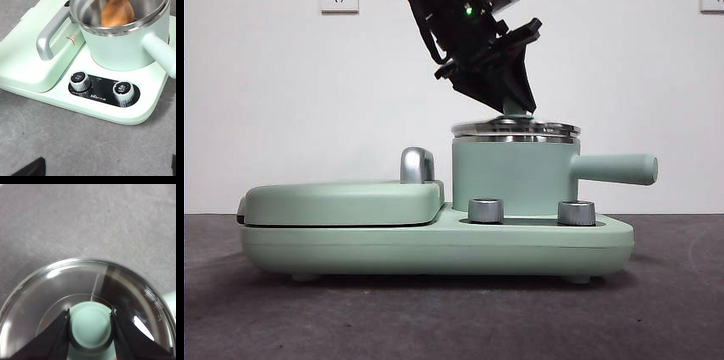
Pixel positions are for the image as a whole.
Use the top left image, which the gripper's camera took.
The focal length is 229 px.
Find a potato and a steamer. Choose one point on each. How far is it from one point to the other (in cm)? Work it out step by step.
Potato: at (117, 10), depth ≈ 37.2 cm
Steamer: at (124, 46), depth ≈ 35.8 cm
Difference in the image plane ≈ 6.2 cm
Depth difference = 37.2 - 35.8 = 1.4 cm
Straight-line distance = √(difference in the image plane² + depth difference²) = √(6.2² + 1.4²) = 6.4 cm
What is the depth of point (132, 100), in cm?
36.8
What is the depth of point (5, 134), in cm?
45.7
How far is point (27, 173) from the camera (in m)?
0.101
